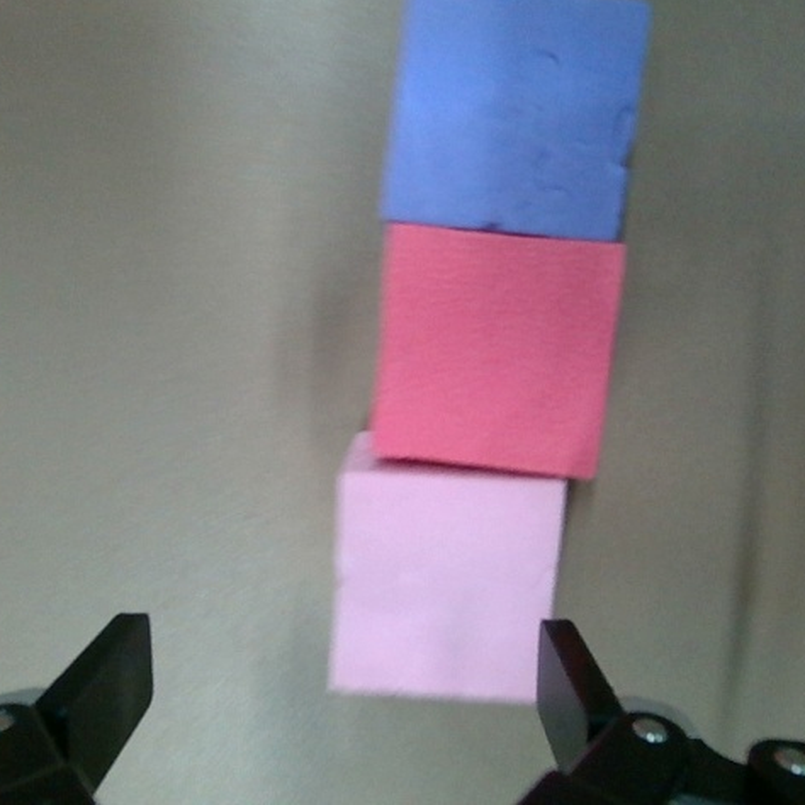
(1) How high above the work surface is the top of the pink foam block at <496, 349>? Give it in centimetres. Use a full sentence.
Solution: The top of the pink foam block at <496, 349> is 5.7 centimetres above the work surface.
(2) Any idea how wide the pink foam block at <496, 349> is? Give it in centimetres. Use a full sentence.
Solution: In reality, the pink foam block at <496, 349> is 5.9 centimetres wide.
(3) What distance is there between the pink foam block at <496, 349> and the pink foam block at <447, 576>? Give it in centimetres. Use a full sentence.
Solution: Measured in 3D, the distance from the pink foam block at <496, 349> to the pink foam block at <447, 576> is 6.2 centimetres.
